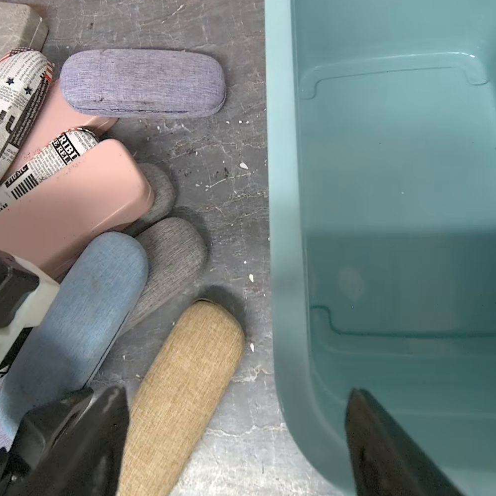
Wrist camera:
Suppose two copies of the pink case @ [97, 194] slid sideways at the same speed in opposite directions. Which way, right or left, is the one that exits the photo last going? right
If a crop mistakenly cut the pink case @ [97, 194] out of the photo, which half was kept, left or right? right
